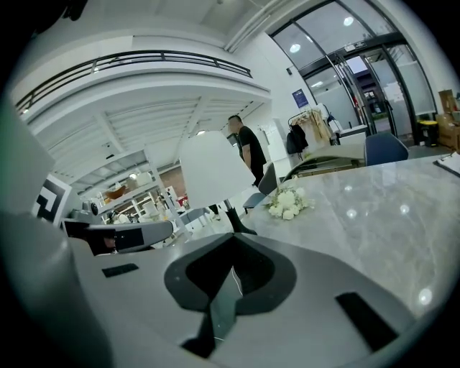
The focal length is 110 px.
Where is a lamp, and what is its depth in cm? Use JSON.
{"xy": [213, 172], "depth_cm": 24.7}
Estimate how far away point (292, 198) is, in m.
0.373
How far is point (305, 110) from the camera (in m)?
2.164
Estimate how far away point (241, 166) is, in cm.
27.8
